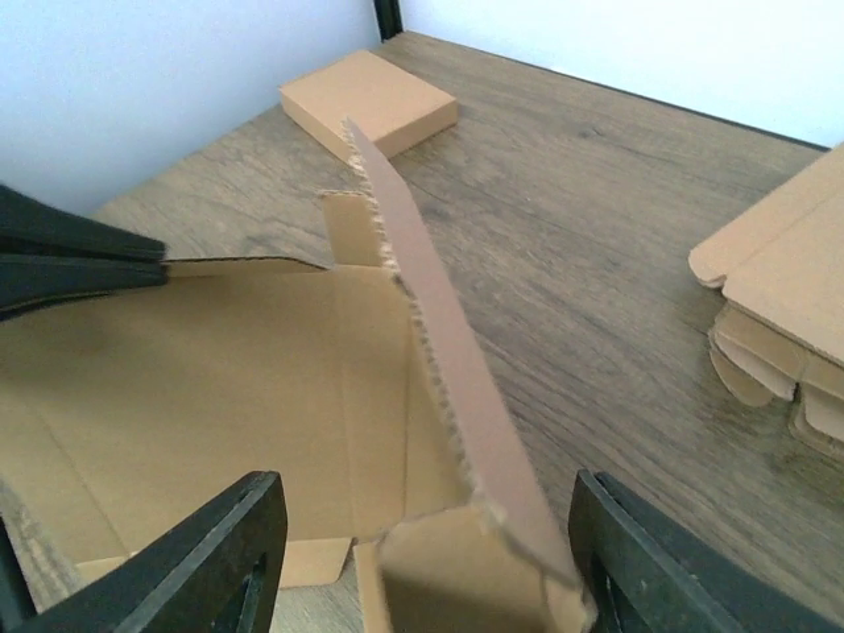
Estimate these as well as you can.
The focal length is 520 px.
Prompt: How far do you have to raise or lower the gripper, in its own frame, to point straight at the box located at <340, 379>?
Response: down: 4.4 centimeters

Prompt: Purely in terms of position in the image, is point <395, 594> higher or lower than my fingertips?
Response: lower

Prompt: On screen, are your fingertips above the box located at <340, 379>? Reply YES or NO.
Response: NO

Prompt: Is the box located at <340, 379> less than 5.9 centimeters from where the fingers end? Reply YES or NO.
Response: NO

